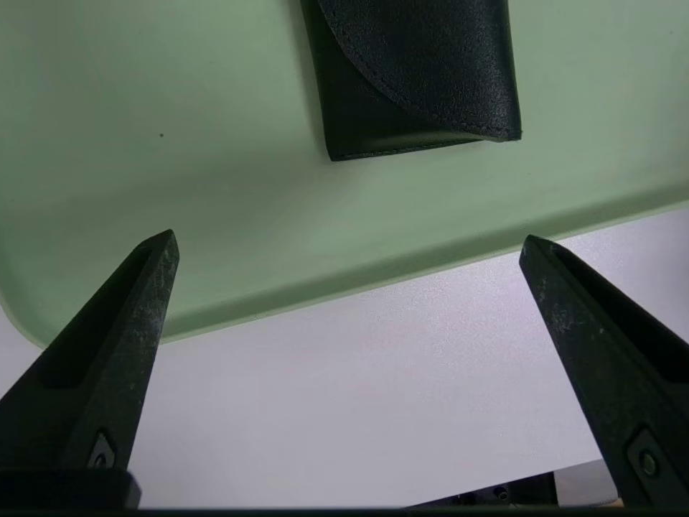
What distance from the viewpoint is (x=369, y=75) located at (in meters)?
0.163

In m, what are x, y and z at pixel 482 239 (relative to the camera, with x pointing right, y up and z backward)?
(0.064, 0.009, -0.220)

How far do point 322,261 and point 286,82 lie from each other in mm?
79

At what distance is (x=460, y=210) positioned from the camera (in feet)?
0.703

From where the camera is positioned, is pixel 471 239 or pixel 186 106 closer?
pixel 186 106

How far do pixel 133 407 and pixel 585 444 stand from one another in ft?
0.855

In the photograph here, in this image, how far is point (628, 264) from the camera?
0.234 m

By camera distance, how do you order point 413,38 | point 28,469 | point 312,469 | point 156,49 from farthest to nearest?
point 312,469 → point 156,49 → point 413,38 → point 28,469

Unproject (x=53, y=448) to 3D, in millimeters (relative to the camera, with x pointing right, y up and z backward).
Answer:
(-41, -27, -61)

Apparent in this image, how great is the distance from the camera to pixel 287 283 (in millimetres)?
215

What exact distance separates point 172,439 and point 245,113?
16.7 centimetres

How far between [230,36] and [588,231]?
0.182 meters

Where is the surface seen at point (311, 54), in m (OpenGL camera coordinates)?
(-0.014, 0.083, -0.187)

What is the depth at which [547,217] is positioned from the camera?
0.221 meters

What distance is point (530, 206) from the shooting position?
0.218m

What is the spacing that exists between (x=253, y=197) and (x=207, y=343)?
76 mm

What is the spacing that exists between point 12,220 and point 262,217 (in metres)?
0.109

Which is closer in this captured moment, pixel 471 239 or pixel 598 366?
pixel 598 366

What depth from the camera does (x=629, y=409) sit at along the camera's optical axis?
8.4cm

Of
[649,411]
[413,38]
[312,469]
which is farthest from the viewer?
[312,469]

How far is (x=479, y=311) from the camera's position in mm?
233

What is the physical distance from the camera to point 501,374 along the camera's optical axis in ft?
0.804

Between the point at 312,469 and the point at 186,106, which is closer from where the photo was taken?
the point at 186,106
